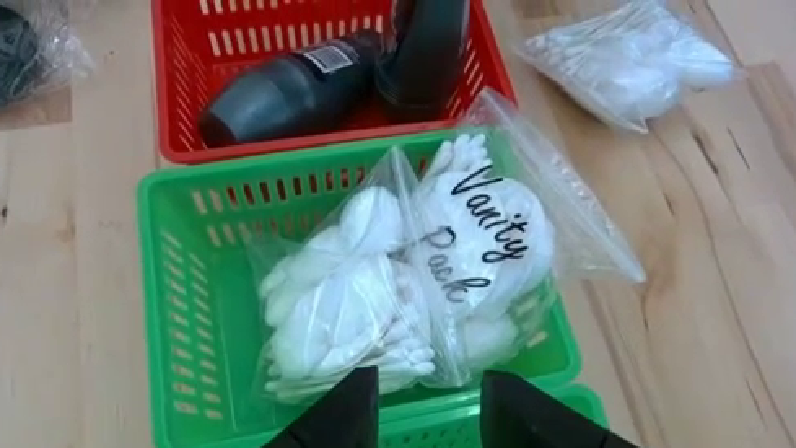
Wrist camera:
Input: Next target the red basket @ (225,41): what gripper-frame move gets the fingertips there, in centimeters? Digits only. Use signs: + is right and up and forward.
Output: (-9.5, 8.4, 22.0)
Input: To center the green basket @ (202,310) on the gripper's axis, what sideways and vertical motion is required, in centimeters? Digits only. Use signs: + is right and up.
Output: (-8.9, -3.2)
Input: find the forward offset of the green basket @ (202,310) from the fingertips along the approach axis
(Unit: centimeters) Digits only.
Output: 12.1
